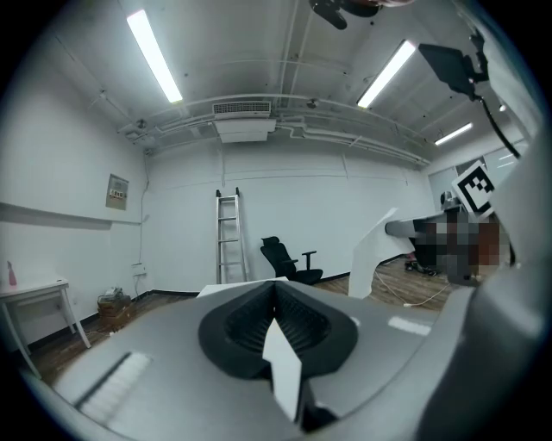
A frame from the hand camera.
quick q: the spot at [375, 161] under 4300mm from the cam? yep
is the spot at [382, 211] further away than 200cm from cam yep
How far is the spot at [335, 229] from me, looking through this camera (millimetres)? 2239
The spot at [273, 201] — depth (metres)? 2.155
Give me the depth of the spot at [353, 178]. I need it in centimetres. 239.1
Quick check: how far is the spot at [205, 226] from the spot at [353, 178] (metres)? 2.952
